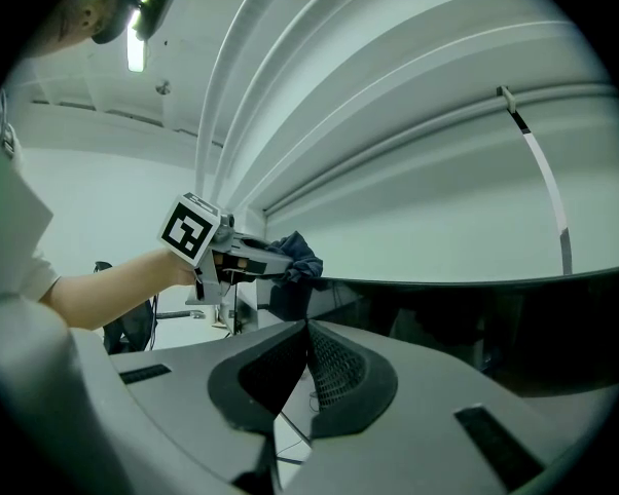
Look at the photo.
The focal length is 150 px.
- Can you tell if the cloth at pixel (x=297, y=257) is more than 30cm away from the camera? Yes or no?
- no
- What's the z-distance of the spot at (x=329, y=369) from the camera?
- approx. 7.9cm
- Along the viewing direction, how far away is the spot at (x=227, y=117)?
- approx. 164.5cm
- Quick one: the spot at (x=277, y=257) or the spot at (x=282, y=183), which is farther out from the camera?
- the spot at (x=282, y=183)
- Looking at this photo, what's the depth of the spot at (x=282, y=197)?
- approx. 124.7cm
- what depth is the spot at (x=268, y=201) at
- approx. 133.2cm
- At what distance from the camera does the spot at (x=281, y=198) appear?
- approx. 126.0cm
